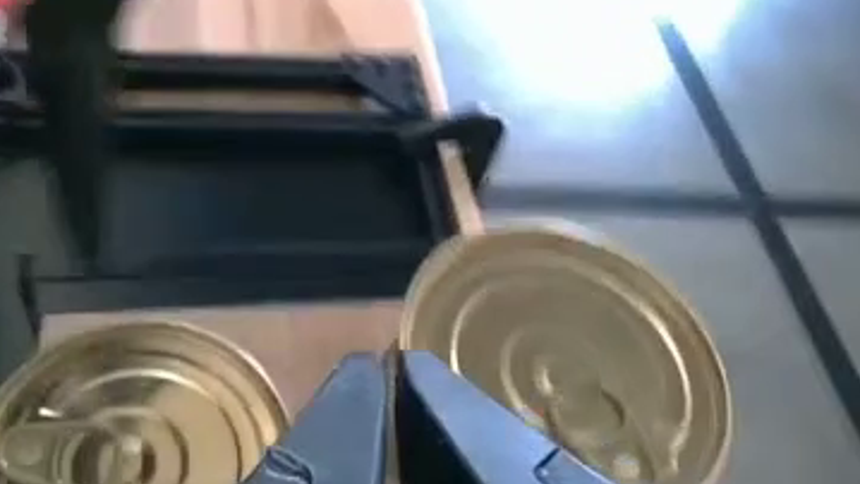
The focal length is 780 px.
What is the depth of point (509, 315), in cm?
20.5
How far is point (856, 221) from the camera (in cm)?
182.3
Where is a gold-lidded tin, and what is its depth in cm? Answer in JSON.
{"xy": [542, 312], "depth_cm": 20.7}
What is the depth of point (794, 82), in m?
2.110
